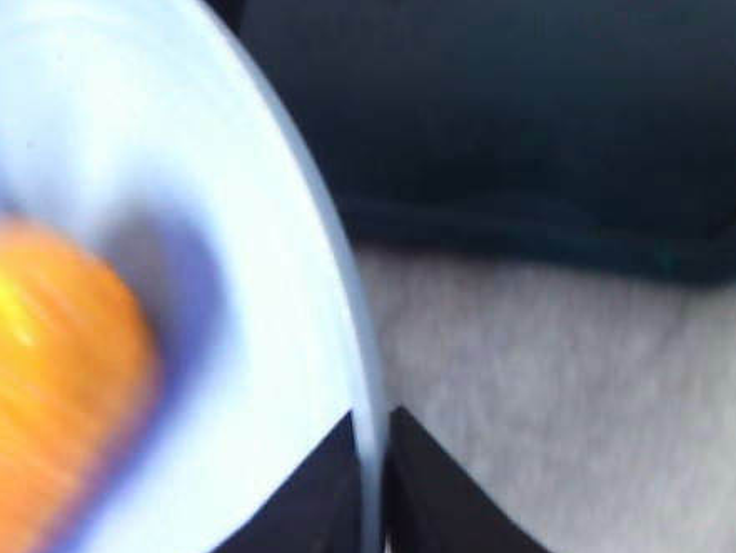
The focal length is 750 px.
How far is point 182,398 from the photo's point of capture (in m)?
0.157

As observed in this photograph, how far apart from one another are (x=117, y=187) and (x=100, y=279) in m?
0.019

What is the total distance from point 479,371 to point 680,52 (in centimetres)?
11.0

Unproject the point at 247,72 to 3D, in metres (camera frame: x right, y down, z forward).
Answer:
(-0.017, -0.029, 0.108)

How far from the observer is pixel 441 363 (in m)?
0.242

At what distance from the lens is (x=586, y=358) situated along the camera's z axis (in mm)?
219

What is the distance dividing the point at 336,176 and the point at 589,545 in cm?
14.2

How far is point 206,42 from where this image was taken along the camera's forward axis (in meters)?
0.113

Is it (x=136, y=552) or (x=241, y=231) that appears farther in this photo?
(x=136, y=552)

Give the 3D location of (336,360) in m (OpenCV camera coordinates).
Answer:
(-0.005, 0.014, 0.128)

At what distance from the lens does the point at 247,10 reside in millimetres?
297

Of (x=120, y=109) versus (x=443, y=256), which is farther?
(x=443, y=256)

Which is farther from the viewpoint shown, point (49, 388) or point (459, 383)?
point (459, 383)

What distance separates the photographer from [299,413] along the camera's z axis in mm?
136

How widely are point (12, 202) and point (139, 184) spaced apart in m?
0.040

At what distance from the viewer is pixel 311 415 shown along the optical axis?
134mm

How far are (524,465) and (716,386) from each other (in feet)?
0.191

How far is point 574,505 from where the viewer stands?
216mm

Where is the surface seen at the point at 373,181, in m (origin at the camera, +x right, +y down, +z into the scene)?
(0.002, -0.033, 0.258)

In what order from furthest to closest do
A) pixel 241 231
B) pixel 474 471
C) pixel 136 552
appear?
pixel 474 471
pixel 136 552
pixel 241 231

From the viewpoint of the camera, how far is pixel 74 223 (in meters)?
0.164

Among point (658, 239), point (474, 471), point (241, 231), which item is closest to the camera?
point (241, 231)

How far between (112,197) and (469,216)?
11.8cm
